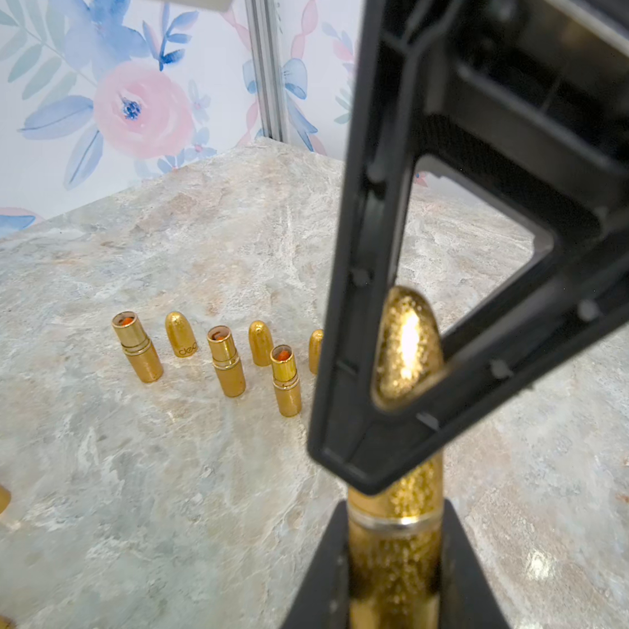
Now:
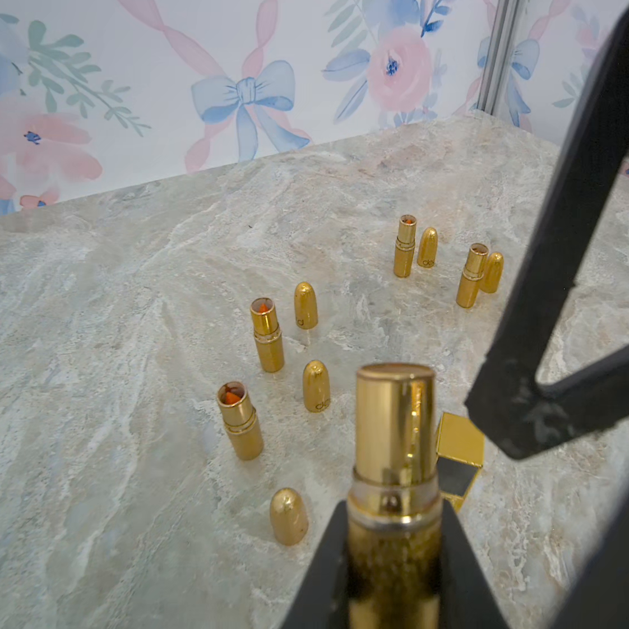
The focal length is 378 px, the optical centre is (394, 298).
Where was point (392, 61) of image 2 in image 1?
[129, 102]
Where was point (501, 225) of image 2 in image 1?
[284, 272]
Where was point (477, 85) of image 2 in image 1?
[255, 111]
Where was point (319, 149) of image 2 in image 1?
[47, 227]
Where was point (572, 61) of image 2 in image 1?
[339, 77]
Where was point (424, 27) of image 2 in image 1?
[161, 59]
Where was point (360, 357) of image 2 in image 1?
[76, 533]
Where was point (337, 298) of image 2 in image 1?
[48, 448]
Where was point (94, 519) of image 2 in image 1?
out of view
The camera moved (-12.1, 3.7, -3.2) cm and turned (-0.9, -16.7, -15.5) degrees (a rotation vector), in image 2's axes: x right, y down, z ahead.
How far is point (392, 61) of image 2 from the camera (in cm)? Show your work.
Match in image 1: (129, 102)
Lens distortion: small, but non-square pixels can throw off triangulation
Estimated depth ≈ 62.7 cm
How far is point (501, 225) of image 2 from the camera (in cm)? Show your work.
Match in image 1: (284, 272)
Lens distortion: small
Corrected for the turn = (284, 272) rotated by (0.9, 16.7, 15.5) degrees = (407, 254)
Shift in x = 407 - 501 = -94 px
Pixels from centre = 407 - 394 = 13 px
Depth = (focal length · move right - pixels from centre · move ahead) / shift = (378 · (-12.1) - 13 · (-3.2)) / (-94) = (-4573.8 - (-41.6)) / (-94) = -4532.2 / (-94) = 48.2 cm
